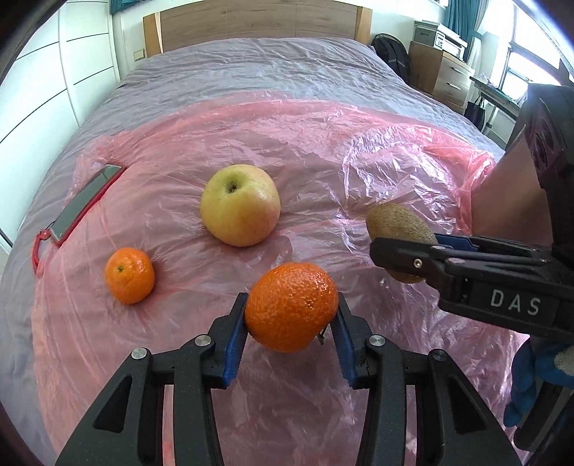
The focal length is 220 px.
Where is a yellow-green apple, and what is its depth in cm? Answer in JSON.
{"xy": [240, 206], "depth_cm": 15.6}
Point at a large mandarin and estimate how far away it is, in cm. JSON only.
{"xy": [291, 306], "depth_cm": 8.8}
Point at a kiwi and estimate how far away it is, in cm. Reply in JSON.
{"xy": [398, 229], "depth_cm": 12.9}
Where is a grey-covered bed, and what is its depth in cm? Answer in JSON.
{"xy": [250, 72], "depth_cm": 54.5}
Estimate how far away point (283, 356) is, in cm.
13.1
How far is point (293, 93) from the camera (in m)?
0.39
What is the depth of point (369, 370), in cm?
6.5
